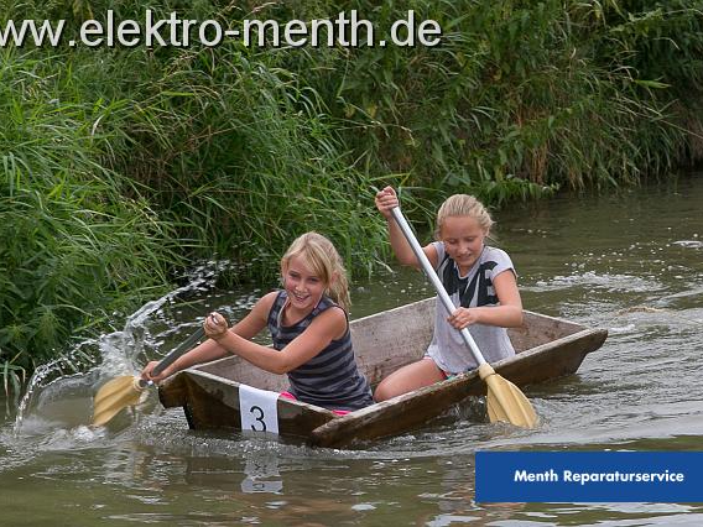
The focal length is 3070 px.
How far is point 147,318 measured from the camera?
15.9 metres

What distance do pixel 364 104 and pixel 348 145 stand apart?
298 mm

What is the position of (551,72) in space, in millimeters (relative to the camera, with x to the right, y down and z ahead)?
(1511, -1445, 23234)

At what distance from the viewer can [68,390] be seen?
43.5ft

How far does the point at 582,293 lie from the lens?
17437 millimetres

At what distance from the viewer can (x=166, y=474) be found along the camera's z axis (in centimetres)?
1122

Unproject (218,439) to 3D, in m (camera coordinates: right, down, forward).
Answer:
(-0.52, 0.69, 11.99)

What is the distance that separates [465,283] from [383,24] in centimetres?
692

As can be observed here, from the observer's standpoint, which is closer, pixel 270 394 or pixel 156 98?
pixel 270 394

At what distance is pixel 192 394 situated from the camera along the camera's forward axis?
39.5ft

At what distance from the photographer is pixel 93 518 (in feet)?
33.2

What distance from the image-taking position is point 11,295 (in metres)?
13.8

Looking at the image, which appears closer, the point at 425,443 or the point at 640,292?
the point at 425,443

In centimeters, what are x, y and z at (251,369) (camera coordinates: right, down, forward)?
(-43, 45, 1312)

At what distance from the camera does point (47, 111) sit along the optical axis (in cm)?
1518

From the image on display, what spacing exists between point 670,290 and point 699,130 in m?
9.81

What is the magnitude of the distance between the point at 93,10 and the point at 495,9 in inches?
177

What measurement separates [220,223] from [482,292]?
173 inches

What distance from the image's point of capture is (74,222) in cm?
1443

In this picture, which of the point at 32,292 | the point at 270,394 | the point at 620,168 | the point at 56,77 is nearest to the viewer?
the point at 270,394

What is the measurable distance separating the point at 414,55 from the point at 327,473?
33.3 ft

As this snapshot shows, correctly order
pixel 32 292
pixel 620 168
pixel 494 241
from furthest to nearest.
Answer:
pixel 620 168
pixel 494 241
pixel 32 292
